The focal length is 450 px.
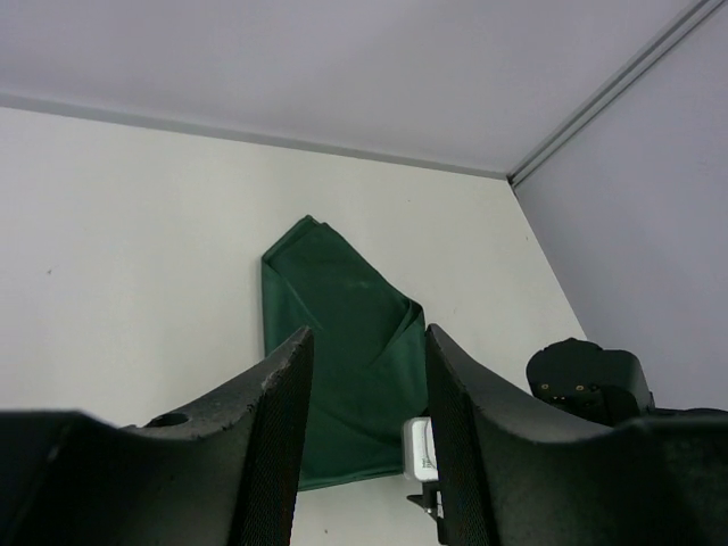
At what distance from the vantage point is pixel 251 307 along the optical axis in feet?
1.638

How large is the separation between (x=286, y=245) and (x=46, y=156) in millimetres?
271

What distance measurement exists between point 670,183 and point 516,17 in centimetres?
37.3

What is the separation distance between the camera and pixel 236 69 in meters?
0.537

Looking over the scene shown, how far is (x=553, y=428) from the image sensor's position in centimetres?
6.8

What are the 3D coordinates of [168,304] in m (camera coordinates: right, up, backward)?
(-0.206, -0.030, -0.455)

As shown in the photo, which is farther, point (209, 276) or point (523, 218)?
point (523, 218)

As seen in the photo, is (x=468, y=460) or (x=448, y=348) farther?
(x=448, y=348)

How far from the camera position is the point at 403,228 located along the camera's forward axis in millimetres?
692

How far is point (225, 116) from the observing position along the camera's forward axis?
23.38 inches

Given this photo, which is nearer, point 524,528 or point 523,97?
point 524,528

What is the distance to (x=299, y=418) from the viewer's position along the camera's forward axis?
0.121 metres

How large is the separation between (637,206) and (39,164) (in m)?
0.861

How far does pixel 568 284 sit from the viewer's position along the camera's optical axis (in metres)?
0.874

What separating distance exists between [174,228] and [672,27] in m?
0.794

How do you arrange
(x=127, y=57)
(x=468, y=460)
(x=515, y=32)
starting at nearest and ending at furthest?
(x=468, y=460), (x=127, y=57), (x=515, y=32)

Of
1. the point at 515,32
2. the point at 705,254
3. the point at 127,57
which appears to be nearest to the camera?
the point at 127,57

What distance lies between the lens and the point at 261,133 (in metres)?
0.638

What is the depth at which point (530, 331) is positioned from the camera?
2.356ft

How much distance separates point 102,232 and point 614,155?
0.805 m

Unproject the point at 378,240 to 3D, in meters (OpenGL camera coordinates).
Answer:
(0.011, 0.050, -0.650)

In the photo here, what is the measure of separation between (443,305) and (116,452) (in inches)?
24.54

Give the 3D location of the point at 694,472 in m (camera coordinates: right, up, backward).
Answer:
(0.023, -0.014, -0.032)
